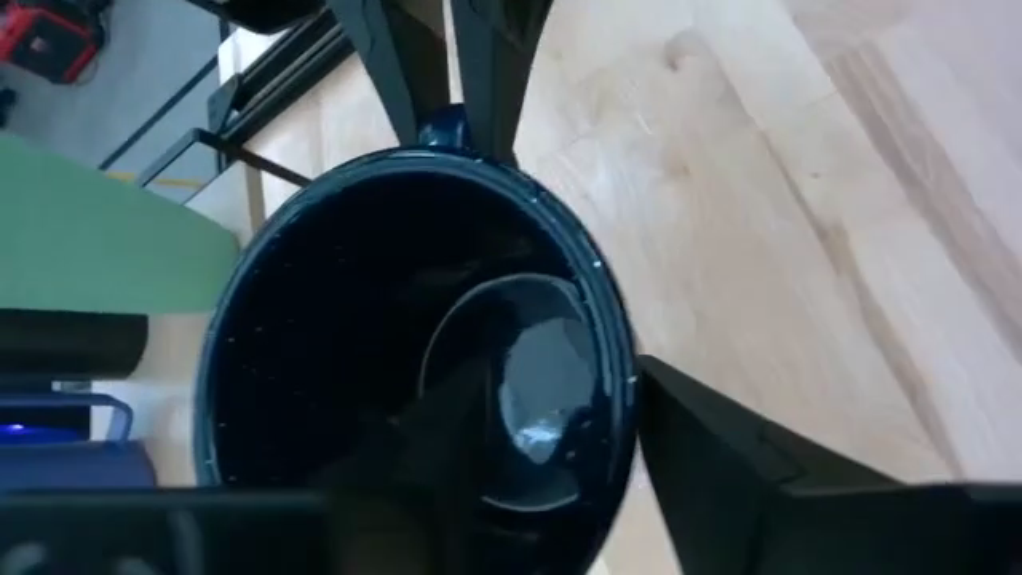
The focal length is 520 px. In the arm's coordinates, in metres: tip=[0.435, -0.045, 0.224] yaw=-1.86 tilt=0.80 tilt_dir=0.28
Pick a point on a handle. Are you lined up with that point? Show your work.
Handle: pixel (122, 408)
Where the gripper would land if lowered straight down: (722, 425)
Error right in the image ≈ -0.336 m
Error up in the image ≈ 0.011 m
Image right, in the arm's axes = (cos(yaw), sin(yaw)) = (cos(-1.86), sin(-1.86)) = (-0.285, -0.958)
Image up, in the arm's axes = (-sin(yaw), cos(yaw)) = (0.958, -0.285)
Move = error right · image right + error up · image up = -0.336 · (-0.285, -0.958) + 0.011 · (0.958, -0.285) = (0.106, 0.319) m
Goal = tip + move = (0.435, -0.045) + (0.106, 0.319) = (0.541, 0.274) m
Distance to move = √(0.106² + 0.319²) = 0.336 m
Lined up (within 0.02 m)? 0.336 ≥ 0.02, so no
